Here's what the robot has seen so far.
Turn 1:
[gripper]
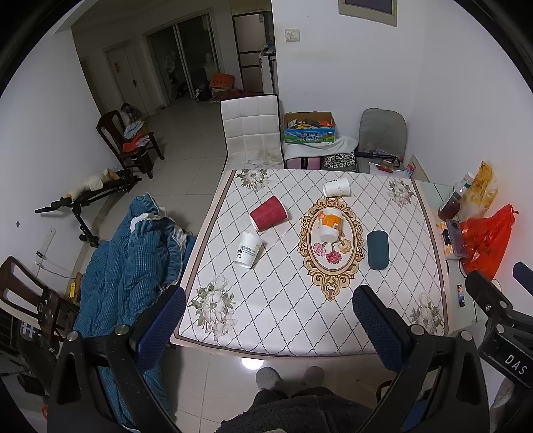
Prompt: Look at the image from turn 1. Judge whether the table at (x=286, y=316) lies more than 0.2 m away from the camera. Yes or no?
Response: Yes.

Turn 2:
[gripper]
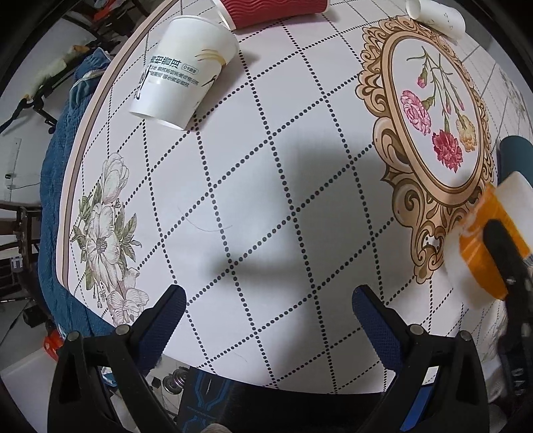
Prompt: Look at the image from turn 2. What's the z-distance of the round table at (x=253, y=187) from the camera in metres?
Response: 0.161 m.

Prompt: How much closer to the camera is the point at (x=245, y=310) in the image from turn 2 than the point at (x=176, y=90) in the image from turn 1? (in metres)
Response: 3.457 m.

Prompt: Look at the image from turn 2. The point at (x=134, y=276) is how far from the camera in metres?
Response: 0.171 m.

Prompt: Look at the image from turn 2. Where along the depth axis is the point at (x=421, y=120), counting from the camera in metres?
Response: 0.144 m.

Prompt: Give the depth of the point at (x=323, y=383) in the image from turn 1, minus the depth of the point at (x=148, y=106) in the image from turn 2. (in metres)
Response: 0.757 m.

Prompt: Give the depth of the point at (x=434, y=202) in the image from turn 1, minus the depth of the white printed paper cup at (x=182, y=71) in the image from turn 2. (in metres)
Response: 0.561 m.

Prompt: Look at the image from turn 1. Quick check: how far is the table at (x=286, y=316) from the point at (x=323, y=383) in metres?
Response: 0.798 m.

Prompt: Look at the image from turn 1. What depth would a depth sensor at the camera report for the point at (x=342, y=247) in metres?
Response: 0.596 m.

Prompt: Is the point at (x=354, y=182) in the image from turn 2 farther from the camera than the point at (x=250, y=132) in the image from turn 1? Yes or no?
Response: No.

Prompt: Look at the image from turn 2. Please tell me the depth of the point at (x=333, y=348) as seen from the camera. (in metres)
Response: 0.162 m.

